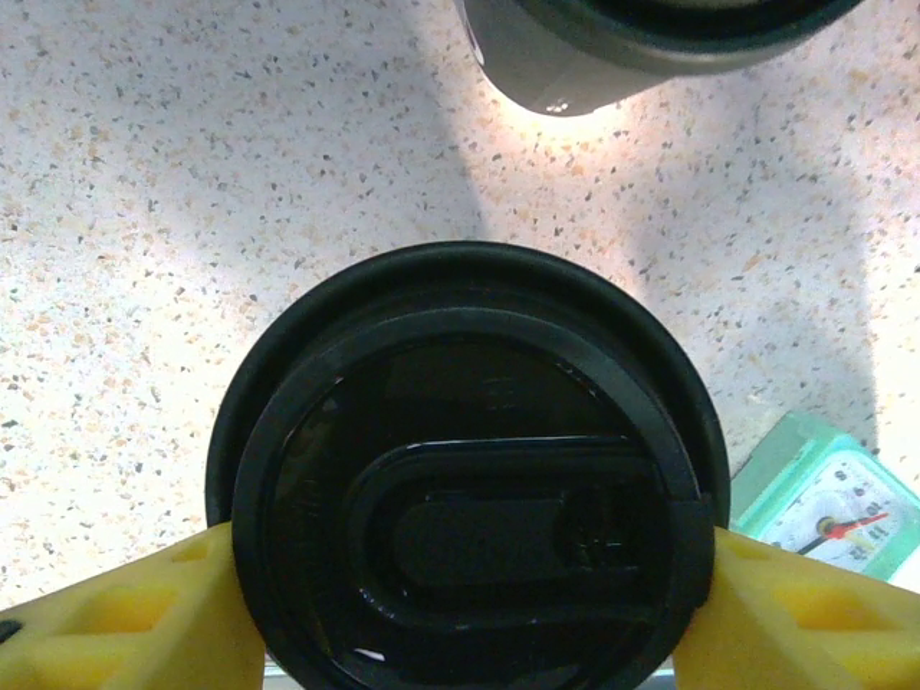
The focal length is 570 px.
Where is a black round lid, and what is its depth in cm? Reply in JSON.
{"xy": [477, 473], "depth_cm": 8.2}
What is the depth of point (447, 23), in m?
0.19
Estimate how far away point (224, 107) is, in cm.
19.2
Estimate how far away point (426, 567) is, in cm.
8.4
